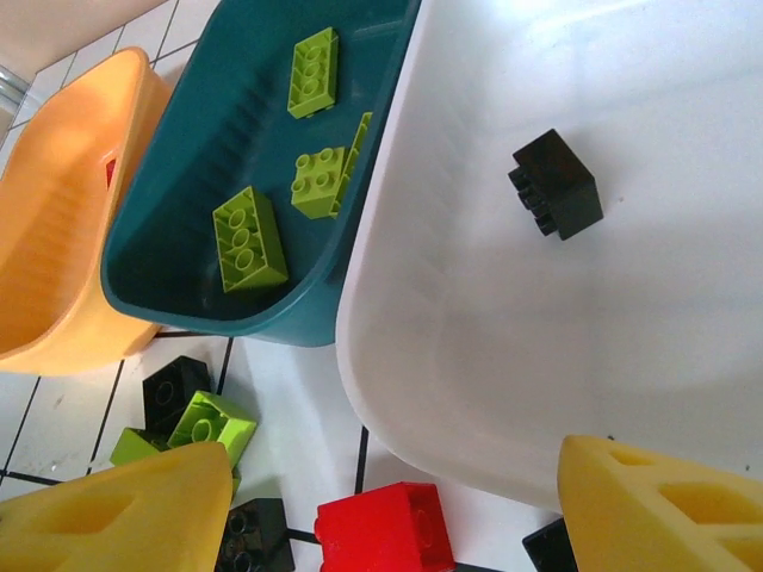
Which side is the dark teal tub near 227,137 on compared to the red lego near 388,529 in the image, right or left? left
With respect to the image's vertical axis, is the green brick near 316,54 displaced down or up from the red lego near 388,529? up
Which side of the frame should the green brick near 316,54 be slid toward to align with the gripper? right
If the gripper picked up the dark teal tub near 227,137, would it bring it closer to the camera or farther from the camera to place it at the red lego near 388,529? closer
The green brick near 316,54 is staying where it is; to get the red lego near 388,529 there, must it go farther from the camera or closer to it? farther
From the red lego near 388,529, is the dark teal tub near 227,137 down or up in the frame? up
